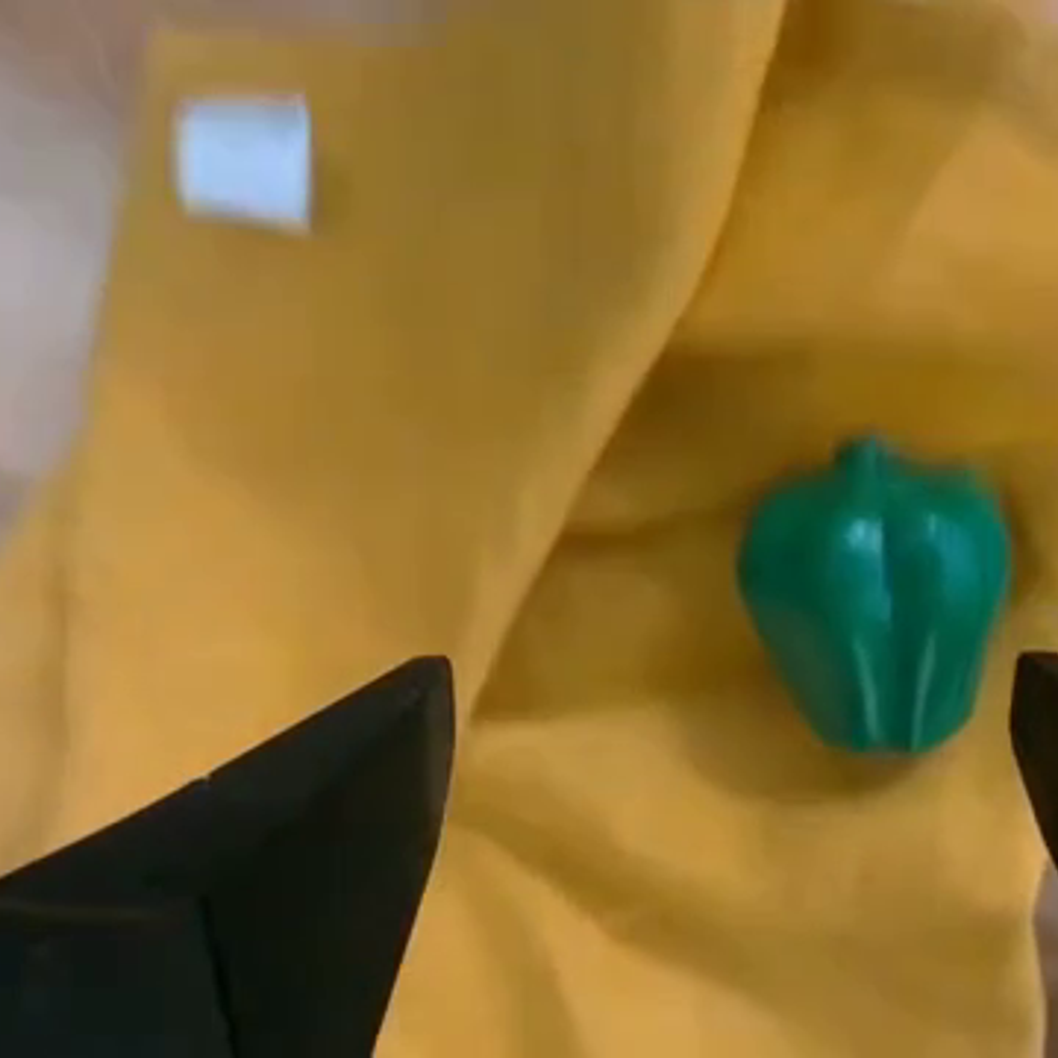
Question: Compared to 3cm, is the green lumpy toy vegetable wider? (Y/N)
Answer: Y

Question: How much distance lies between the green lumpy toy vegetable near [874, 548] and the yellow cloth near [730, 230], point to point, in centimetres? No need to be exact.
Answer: 6

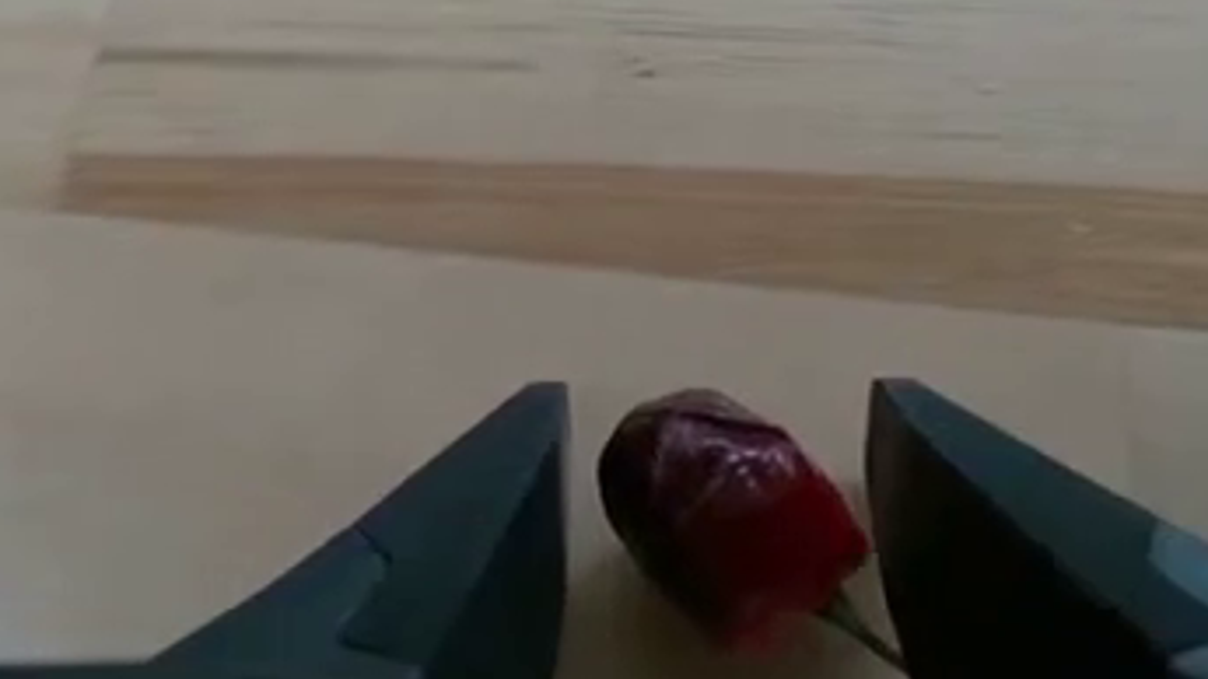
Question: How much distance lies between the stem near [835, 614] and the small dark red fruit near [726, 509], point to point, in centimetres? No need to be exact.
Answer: 2

